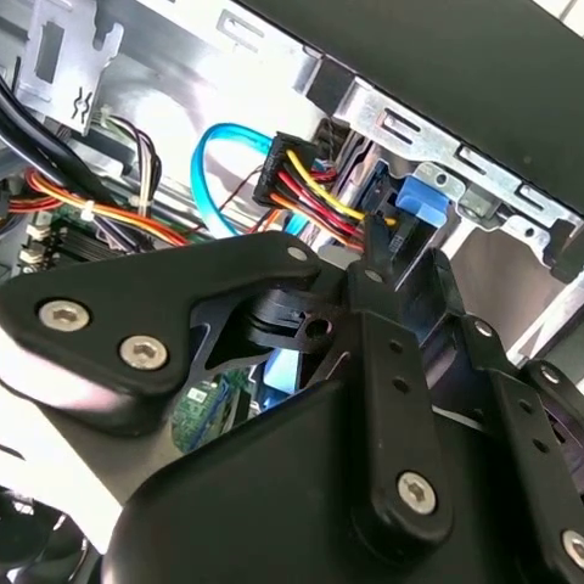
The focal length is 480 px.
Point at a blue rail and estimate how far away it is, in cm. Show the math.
Pixel: (416, 201)
Endpoints: (399, 188), (445, 213)
Span in the image = √((445 - 399)² + (213 - 188)²) = 52 px
Actual span ≈ 1.7 cm
Depth = focal length × actual span / span in the image = 480 × 1.7 / 52 = 15.7 cm
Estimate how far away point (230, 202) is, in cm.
32.1
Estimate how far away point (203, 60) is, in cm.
27.5
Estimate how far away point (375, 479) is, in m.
0.06
